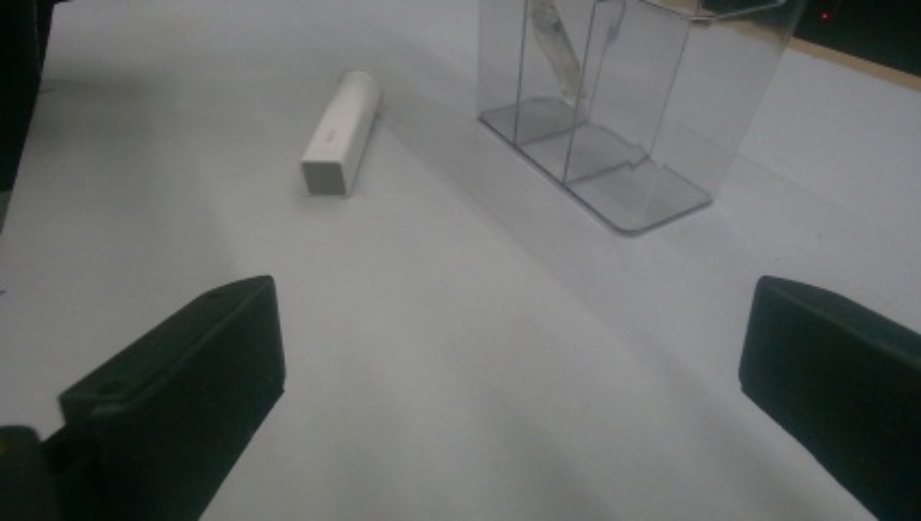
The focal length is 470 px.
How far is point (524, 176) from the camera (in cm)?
23.1
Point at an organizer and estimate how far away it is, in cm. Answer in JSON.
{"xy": [624, 81], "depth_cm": 16.8}
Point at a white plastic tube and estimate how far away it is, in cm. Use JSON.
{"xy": [333, 153], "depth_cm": 20.5}
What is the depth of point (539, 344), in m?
0.158
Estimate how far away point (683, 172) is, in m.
0.188
